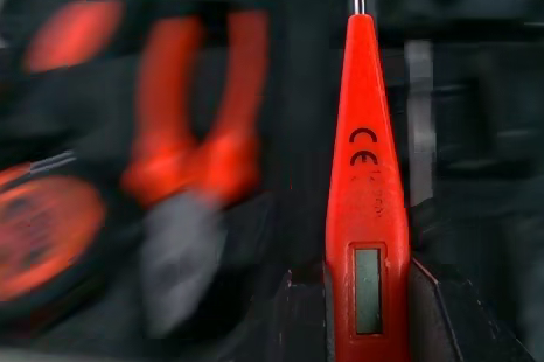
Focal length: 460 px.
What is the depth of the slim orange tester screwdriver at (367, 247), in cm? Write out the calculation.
True size: about 1.6 cm
Endpoints: (326, 249), (409, 246)
Size in pixels = sqrt((409 - 326)^2 + (249 - 246)^2) = 83 px
Distance from the camera = focal length * true size / size in pixels = 460 * 1.6 / 83 = 8.9 cm
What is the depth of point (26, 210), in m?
0.171
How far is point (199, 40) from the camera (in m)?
0.202
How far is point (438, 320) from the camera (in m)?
0.071
